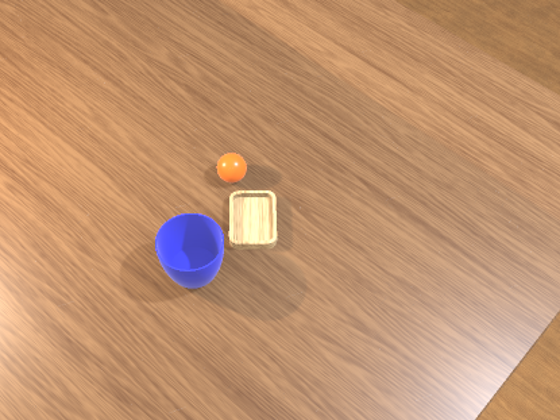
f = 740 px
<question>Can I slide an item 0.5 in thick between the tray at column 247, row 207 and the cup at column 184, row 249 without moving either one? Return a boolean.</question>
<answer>True</answer>
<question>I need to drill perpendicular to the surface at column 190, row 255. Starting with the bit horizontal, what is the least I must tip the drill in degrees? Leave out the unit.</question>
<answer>89</answer>
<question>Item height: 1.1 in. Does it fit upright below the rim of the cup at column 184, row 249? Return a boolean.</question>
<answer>True</answer>
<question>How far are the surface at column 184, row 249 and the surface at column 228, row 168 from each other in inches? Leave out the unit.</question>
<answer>4.8</answer>
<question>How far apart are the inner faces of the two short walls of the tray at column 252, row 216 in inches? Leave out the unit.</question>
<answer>2.9</answer>
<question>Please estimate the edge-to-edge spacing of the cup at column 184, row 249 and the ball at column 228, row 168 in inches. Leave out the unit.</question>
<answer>3.6</answer>
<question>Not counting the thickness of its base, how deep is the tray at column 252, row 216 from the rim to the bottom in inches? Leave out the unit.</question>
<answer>0.3</answer>
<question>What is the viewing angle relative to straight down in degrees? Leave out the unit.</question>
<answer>35</answer>
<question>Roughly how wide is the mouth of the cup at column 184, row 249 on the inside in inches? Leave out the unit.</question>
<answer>3.1</answer>
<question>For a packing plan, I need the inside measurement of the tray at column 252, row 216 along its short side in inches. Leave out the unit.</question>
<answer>2.1</answer>
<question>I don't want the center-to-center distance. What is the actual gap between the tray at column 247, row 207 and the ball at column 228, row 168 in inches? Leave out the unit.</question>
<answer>0.6</answer>
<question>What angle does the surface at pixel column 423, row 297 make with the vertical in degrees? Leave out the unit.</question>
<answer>90</answer>
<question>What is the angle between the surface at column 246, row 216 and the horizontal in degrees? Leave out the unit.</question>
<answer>0</answer>
